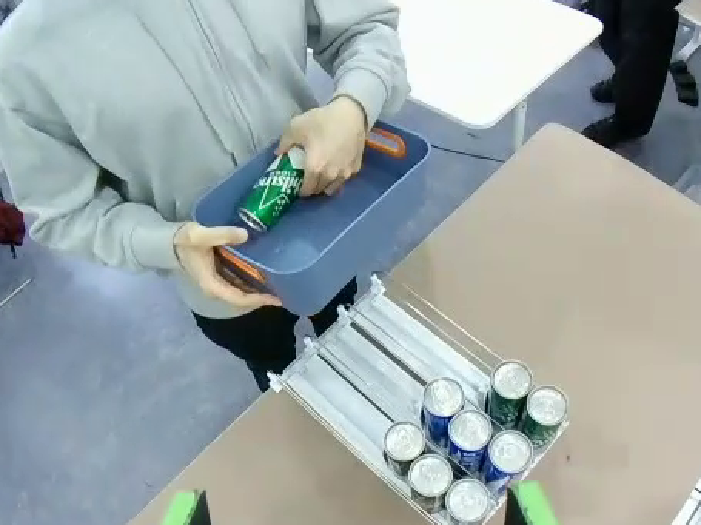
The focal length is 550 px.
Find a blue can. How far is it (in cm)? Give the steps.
Location: (472, 428)
Opposite edges: (448, 433), (486, 445)
Size in pixels = sqrt((486 - 448)**2 + (445 - 433)**2) = 40 px
Actual size ~ 4.7 cm
Depth = focal length * actual size / size in pixels = 550 * 4.7 / 40 = 64.6 cm
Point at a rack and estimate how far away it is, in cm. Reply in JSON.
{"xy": [359, 377], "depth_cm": 83.6}
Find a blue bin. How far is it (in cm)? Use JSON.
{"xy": [368, 220], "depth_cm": 63.6}
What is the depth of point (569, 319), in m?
0.84
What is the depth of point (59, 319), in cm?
210.6
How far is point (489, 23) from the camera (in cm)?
125.3
